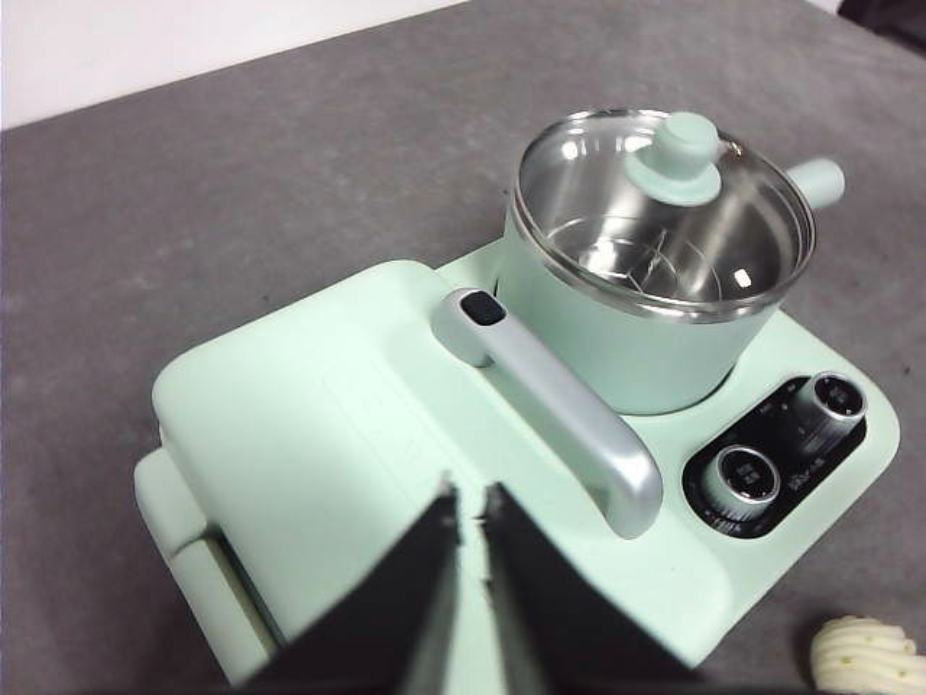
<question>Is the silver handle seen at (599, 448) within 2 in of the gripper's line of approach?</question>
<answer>no</answer>
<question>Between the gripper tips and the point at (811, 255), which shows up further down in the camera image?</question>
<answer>the gripper tips</answer>
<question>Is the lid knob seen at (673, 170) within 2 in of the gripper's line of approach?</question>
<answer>no</answer>
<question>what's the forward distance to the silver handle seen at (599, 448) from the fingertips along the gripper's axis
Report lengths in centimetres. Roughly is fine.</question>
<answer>approx. 14 cm</answer>
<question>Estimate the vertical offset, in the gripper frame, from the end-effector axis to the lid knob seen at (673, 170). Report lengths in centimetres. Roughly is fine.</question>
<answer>up by 4 cm</answer>
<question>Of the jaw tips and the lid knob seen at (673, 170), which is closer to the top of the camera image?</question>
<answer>the lid knob seen at (673, 170)</answer>
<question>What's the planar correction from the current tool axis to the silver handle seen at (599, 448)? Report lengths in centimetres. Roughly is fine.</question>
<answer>right by 5 cm, down by 6 cm</answer>
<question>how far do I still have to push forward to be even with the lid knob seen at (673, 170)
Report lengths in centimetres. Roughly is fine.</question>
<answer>approx. 22 cm</answer>
